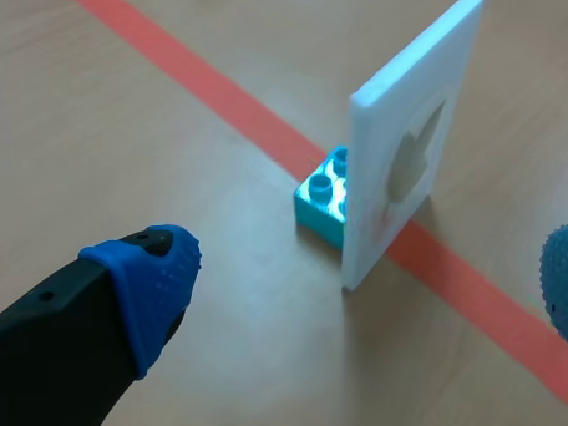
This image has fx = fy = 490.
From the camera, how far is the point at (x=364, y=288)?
approximately 18.3 centimetres
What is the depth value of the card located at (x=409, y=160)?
approximately 15.3 centimetres
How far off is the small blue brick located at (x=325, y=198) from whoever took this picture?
approximately 18.2 centimetres
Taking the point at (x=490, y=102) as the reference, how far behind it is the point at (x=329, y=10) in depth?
approximately 3.9 centimetres
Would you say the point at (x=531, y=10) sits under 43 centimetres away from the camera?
yes
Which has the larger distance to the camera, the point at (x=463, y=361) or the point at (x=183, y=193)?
the point at (x=183, y=193)
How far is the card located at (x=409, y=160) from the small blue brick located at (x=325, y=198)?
approximately 3.9 centimetres
